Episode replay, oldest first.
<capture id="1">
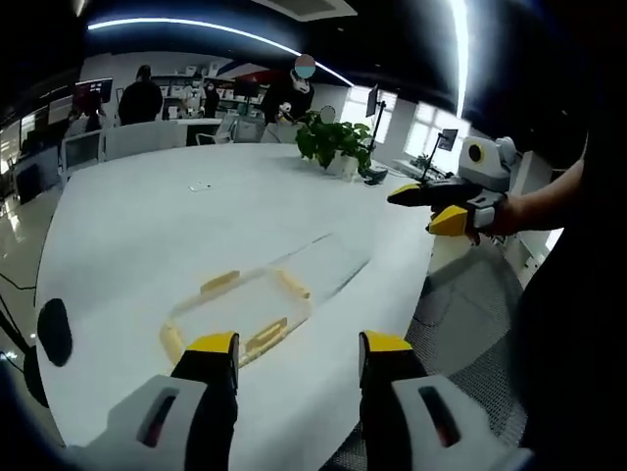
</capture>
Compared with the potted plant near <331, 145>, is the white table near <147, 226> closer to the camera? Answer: Yes
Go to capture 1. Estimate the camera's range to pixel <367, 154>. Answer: 33.3 inches
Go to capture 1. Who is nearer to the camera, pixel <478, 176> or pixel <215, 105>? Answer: Pixel <478, 176>
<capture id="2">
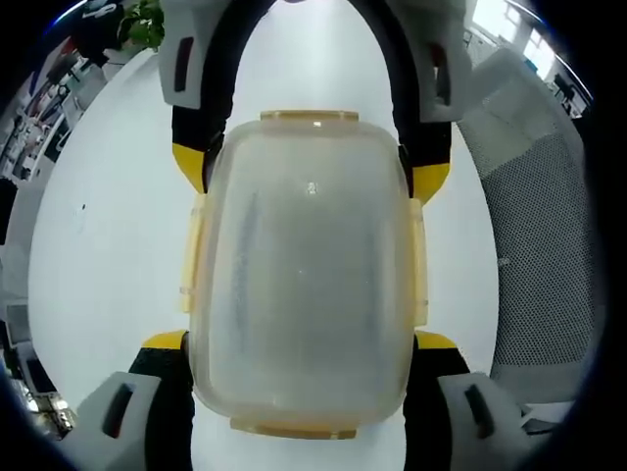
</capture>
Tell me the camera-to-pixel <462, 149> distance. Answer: 7.5 inches
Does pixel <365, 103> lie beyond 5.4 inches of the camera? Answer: Yes
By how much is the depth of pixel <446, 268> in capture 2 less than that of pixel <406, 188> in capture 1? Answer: 3.4 inches
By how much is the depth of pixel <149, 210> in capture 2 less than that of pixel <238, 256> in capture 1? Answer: 5.9 inches
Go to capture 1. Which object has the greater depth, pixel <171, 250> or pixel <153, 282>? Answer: Pixel <171, 250>
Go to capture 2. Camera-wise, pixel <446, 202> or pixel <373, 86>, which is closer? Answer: Pixel <446, 202>
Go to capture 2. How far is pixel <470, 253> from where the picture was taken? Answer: 6.1 inches
